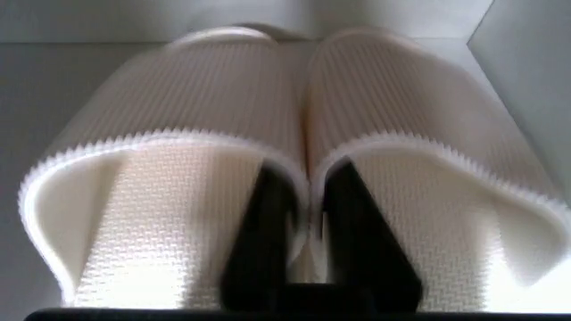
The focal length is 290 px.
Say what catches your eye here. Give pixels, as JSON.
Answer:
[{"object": "white slippers", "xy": [294, 116]}]

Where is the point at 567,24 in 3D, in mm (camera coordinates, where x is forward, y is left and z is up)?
(146, -144, 68)

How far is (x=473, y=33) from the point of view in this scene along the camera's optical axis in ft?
0.720

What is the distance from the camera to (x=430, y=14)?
0.687ft

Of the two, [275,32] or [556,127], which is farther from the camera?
[275,32]

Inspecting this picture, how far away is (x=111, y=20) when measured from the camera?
209mm

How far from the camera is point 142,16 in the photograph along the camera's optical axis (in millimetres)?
207

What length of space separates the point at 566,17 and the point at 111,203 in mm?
236

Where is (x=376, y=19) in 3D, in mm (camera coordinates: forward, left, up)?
(212, -68, 102)

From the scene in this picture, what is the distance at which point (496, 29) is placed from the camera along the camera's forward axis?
0.195m

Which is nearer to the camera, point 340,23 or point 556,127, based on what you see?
point 556,127

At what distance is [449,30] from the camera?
0.219 m

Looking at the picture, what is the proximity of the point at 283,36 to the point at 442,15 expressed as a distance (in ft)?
0.384

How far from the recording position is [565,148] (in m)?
0.148

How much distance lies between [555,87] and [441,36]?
93 millimetres

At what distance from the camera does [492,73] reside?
0.654ft

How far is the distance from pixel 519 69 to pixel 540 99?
0.082ft
